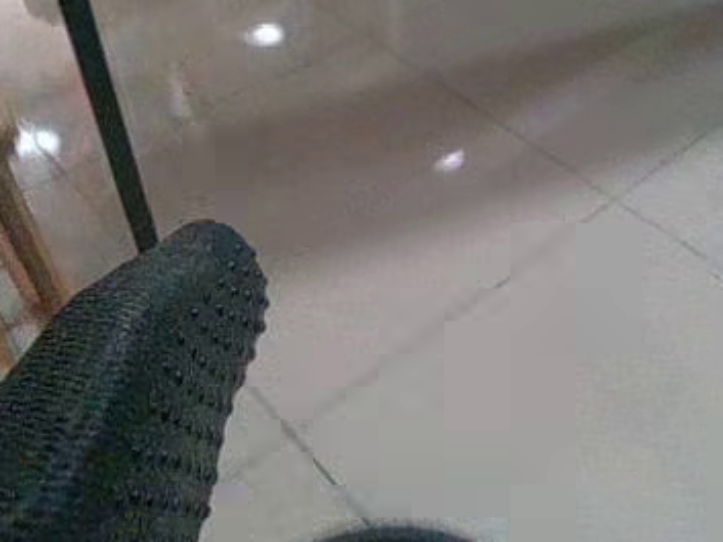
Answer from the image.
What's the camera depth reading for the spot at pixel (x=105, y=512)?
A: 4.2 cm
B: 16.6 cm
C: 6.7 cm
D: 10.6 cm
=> C
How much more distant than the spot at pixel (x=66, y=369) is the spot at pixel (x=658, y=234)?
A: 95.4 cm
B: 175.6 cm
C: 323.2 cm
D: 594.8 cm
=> A
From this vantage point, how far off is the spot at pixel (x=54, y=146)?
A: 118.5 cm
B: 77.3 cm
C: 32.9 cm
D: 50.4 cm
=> A
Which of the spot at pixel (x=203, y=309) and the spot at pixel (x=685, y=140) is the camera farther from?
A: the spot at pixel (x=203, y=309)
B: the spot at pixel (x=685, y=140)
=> B
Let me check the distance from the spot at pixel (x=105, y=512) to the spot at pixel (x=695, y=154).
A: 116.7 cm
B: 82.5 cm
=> A
